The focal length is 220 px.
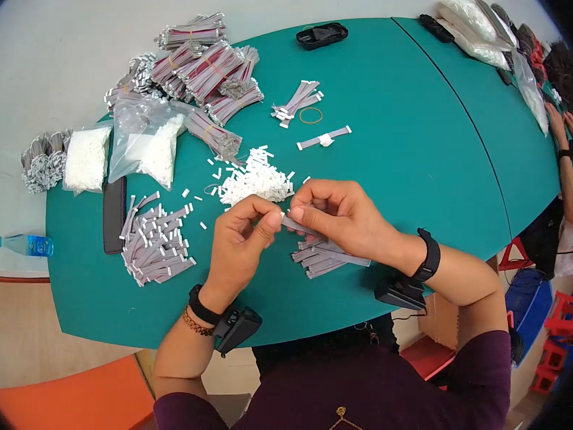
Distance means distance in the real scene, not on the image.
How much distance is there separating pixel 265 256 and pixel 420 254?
20.2 cm

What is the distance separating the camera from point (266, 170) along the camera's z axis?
32.5cm

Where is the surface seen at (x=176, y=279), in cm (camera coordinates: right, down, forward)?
(-18.2, 10.9, 32.3)

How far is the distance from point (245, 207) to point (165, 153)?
0.199m

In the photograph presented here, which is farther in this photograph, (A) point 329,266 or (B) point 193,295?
(A) point 329,266

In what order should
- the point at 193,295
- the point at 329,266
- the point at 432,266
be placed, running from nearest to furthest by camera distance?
the point at 432,266 < the point at 193,295 < the point at 329,266

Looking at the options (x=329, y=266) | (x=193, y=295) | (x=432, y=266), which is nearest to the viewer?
(x=432, y=266)

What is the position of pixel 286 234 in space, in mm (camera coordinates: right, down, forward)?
(-1, 28, 310)

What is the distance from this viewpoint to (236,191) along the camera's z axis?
1.049ft

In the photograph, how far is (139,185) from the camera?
356 mm

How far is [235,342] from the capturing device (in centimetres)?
23.7

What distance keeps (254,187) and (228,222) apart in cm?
10.2

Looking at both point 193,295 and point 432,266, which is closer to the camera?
point 432,266

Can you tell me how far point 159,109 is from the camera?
0.309m

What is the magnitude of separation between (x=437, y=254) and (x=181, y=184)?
39.1cm

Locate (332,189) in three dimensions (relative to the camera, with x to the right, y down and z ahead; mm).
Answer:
(46, -25, 214)

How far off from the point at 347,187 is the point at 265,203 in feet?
0.288

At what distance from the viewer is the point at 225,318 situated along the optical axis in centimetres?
23.3

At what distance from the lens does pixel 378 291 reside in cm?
24.0

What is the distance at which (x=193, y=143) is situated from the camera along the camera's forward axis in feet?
1.156

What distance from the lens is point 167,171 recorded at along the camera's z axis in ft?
1.081

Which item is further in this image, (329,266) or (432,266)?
(329,266)

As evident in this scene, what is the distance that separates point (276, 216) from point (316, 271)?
4.45 inches
